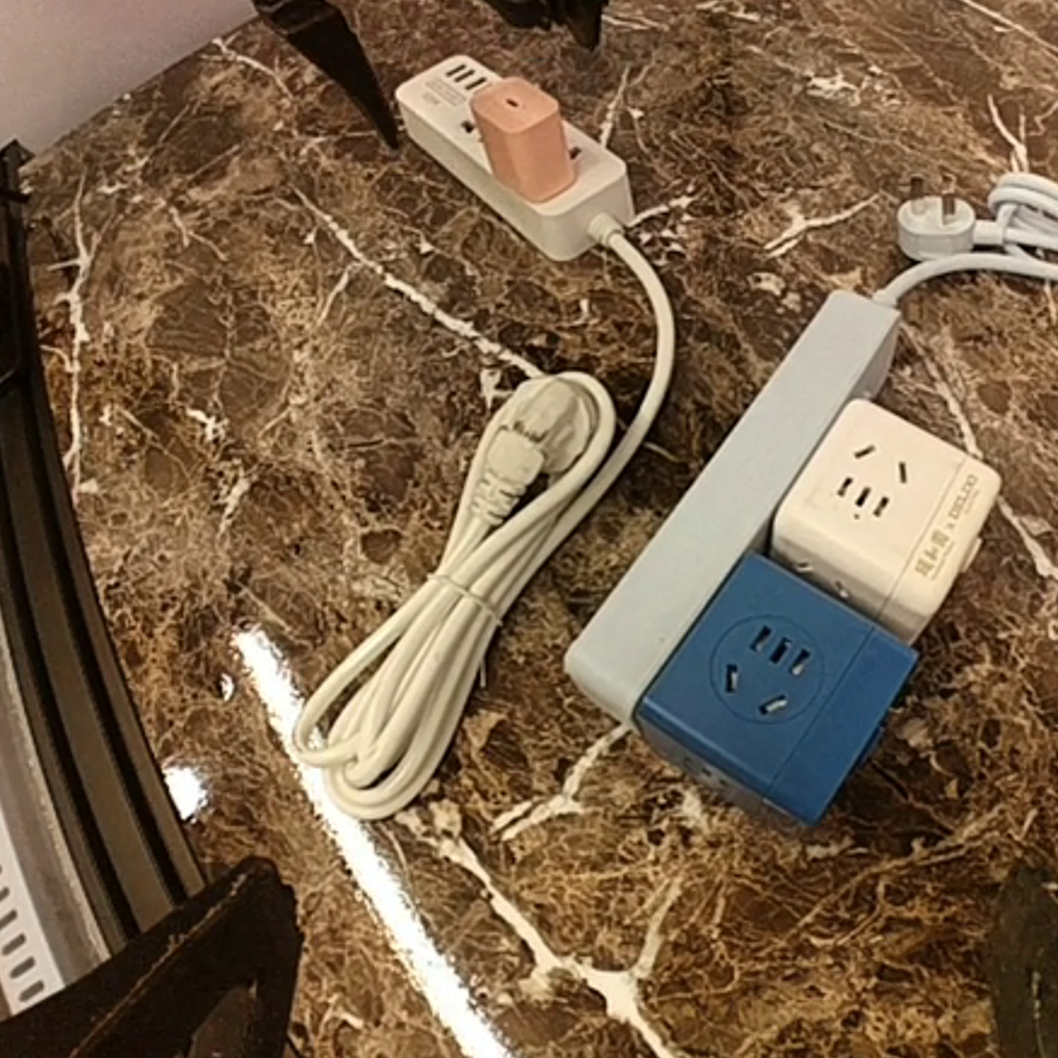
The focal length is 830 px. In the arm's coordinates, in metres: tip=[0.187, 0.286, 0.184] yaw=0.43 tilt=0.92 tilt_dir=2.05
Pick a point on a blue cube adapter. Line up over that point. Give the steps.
Blue cube adapter: pixel (776, 679)
Going straight down, the gripper lands at: (683, 904)
Gap right in the picture ≈ 0.027 m
Gap up in the picture ≈ 0.061 m
Picture right, in the arm's axes = (cos(yaw), sin(yaw)) = (cos(0.43), sin(0.43)) = (0.909, 0.417)
Picture up, in the arm's axes = (-sin(yaw), cos(yaw)) = (-0.417, 0.909)
Move = gap right · picture right + gap up · picture up = 0.027 · (0.909, 0.417) + 0.061 · (-0.417, 0.909) = (-0.001, 0.067) m
New position = tip + move = (0.187, 0.286) + (-0.001, 0.067) = (0.186, 0.353) m
Length of the move = √((-0.001)² + 0.067²) = 0.067 m
Already lined up (within 0.02 m)? 0.067 ≥ 0.02, so no
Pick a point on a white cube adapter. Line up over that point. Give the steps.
White cube adapter: pixel (885, 510)
Going straight down, the gripper lands at: (683, 904)
Gap right in the picture ≈ 0.064 m
Gap up in the picture ≈ 0.113 m
Picture right, in the arm's axes = (cos(yaw), sin(yaw)) = (cos(0.43), sin(0.43)) = (0.909, 0.417)
Picture up, in the arm's axes = (-sin(yaw), cos(yaw)) = (-0.417, 0.909)
Move = gap right · picture right + gap up · picture up = 0.064 · (0.909, 0.417) + 0.113 · (-0.417, 0.909) = (0.011, 0.129) m
New position = tip + move = (0.187, 0.286) + (0.011, 0.129) = (0.198, 0.415) m
Length of the move = √(0.011² + 0.129²) = 0.129 m
Already lined up (within 0.02 m)? 0.129 ≥ 0.02, so no
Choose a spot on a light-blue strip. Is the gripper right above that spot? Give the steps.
Light-blue strip: pixel (740, 486)
Going straight down, the gripper lands at: (683, 904)
Gap right in the picture ≈ 0.020 m
Gap up in the picture ≈ 0.126 m
Picture right, in the arm's axes = (cos(yaw), sin(yaw)) = (cos(0.43), sin(0.43)) = (0.909, 0.417)
Picture up, in the arm's axes = (-sin(yaw), cos(yaw)) = (-0.417, 0.909)
Move = gap right · picture right + gap up · picture up = 0.020 · (0.909, 0.417) + 0.126 · (-0.417, 0.909) = (-0.034, 0.123) m
New position = tip + move = (0.187, 0.286) + (-0.034, 0.123) = (0.153, 0.409) m
Length of the move = √((-0.034)² + 0.123²) = 0.128 m
Lined up (within 0.02 m)? 0.128 ≥ 0.02, so no
